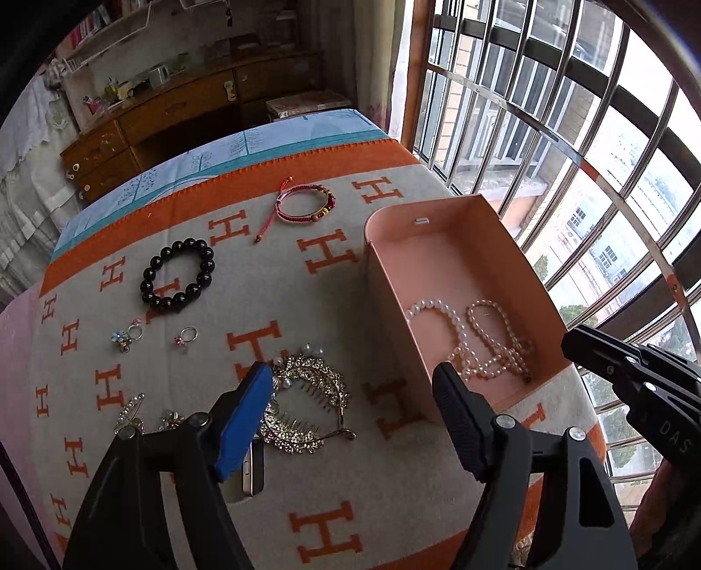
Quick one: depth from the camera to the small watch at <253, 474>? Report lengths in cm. Roughly 14.8 cm from the viewpoint.
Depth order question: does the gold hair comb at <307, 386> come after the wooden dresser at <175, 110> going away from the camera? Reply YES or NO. NO
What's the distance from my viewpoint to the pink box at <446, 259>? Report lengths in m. Close to 0.243 m.
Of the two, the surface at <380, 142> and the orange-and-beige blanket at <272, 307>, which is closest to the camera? The orange-and-beige blanket at <272, 307>, I think.
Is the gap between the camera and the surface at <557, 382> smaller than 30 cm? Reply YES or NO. YES
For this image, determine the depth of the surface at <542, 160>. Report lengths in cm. Looks like 47.4 cm.
